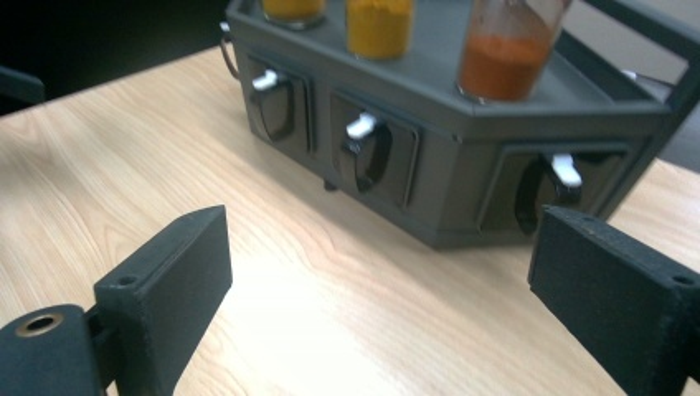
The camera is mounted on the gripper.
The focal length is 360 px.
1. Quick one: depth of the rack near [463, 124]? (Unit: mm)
Maybe 222 mm.
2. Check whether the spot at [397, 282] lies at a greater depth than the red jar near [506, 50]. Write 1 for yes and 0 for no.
1
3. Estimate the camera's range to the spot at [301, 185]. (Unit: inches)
Somewhere near 15.2 in.
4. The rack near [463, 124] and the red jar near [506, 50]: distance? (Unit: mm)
About 59 mm.
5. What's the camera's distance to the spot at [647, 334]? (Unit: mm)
That's 65 mm.
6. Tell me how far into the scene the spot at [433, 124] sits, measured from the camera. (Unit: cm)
Somewhere near 23.8 cm.
